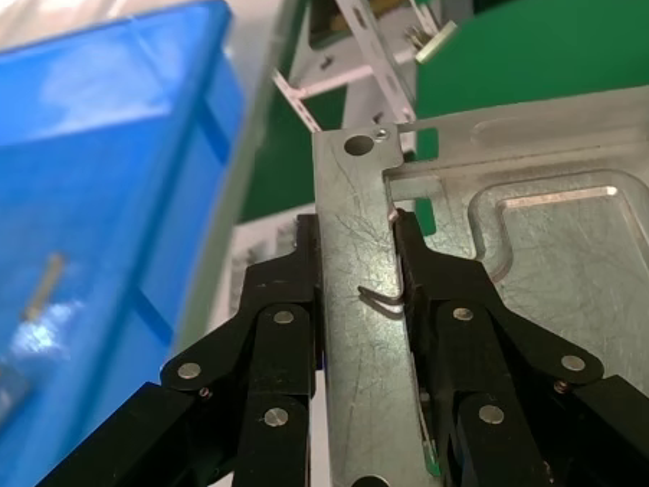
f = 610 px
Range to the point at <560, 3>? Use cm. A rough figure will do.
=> about 77cm
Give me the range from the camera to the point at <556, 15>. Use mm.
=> about 757mm
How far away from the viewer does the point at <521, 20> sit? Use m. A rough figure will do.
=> about 0.78m
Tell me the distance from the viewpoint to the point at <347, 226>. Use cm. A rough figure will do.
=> about 16cm
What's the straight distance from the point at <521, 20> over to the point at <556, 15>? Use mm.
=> about 41mm
